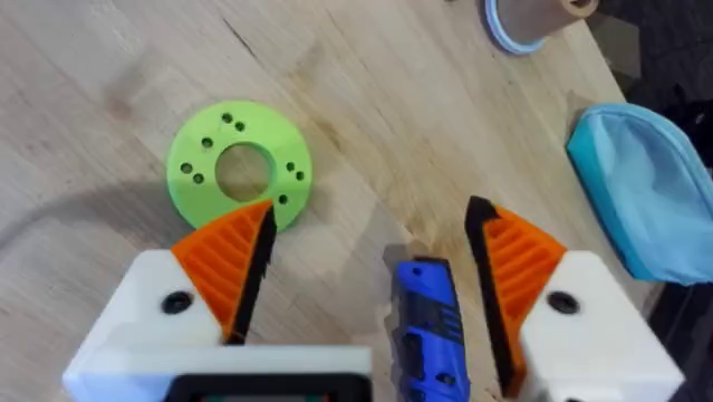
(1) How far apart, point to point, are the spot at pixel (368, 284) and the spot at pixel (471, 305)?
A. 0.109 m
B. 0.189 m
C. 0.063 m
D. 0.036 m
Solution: A. 0.109 m
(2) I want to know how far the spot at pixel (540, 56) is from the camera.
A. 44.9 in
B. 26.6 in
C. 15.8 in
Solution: C. 15.8 in
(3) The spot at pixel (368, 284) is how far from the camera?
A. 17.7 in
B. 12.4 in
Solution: B. 12.4 in
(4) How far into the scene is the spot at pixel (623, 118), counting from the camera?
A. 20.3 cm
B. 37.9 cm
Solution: B. 37.9 cm
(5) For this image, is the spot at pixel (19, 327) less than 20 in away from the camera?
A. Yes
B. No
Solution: A. Yes
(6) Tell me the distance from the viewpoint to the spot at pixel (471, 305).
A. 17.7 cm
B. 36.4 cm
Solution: B. 36.4 cm
